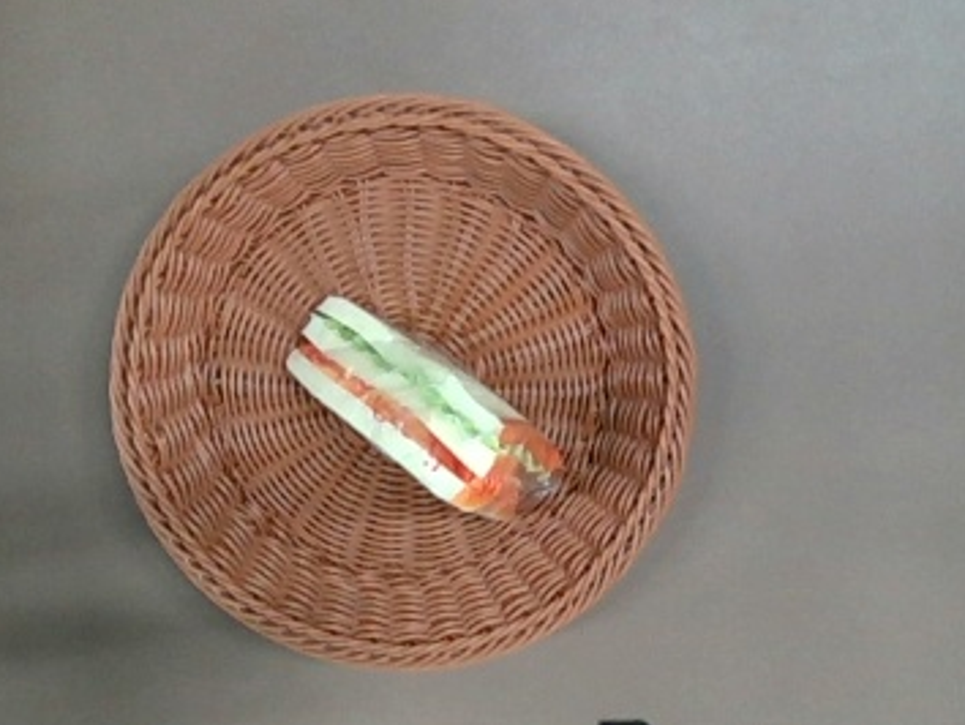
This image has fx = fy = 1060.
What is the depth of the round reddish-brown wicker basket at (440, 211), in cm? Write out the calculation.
Physical size ≈ 29.3 cm
Edges: (113, 381), (693, 381)
Size in pixels = 693 - 113 = 580 px
Depth = focal length * physical size / size in pixels = 1060 * 29.3 / 580 = 53.5 cm
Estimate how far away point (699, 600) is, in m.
0.610
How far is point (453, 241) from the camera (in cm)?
56.3
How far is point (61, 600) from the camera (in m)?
0.613
